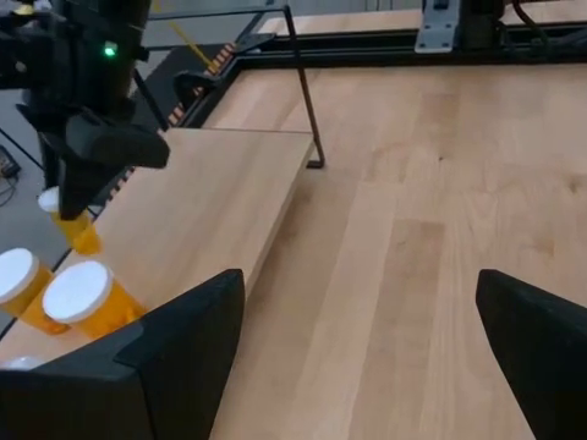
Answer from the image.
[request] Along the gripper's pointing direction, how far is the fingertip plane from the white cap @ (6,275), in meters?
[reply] 0.157 meters
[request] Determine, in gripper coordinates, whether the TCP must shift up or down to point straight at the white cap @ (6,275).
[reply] down
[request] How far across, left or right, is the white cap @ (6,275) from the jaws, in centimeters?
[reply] left: 24.1 centimeters
